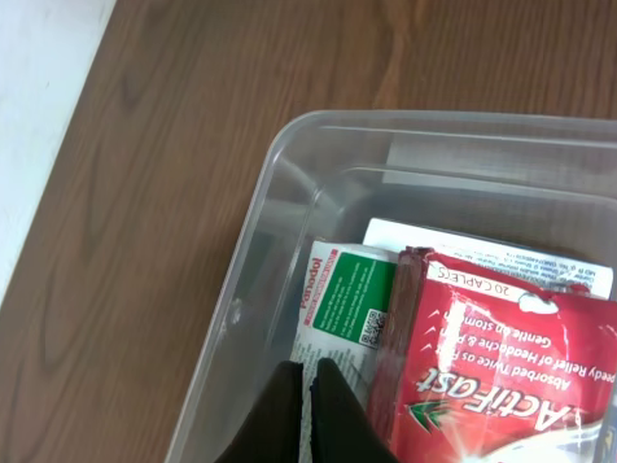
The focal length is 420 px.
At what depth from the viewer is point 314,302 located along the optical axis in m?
0.163

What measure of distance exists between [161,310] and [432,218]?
19.7 centimetres

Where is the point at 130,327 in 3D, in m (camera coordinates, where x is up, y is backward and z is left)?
(-0.071, -0.309, 0.133)

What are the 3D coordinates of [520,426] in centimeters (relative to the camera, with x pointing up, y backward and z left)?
(-5.3, -11.4, -5.7)

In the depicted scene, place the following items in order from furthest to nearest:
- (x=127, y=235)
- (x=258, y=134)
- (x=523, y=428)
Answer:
(x=127, y=235) > (x=258, y=134) > (x=523, y=428)

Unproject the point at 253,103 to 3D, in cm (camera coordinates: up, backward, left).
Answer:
(9.6, -31.3, 4.1)

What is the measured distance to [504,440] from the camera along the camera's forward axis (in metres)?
0.114

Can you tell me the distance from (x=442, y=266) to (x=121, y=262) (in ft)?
0.929

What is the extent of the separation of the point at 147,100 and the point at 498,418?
0.371 metres

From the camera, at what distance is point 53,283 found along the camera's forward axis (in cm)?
36.8

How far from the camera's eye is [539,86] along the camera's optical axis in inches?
8.58

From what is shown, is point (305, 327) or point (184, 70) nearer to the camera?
point (305, 327)

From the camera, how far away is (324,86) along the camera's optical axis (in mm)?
285

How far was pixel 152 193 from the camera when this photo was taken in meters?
0.339

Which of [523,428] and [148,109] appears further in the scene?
[148,109]

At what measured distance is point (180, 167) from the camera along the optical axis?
33.2 centimetres

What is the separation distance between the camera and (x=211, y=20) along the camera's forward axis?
367mm

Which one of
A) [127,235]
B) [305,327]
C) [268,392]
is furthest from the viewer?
[127,235]

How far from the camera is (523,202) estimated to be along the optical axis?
0.667ft

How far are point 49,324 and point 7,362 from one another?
0.209 feet

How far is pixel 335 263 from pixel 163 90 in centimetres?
28.5

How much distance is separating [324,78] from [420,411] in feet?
0.755

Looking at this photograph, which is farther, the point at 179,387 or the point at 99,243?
the point at 99,243
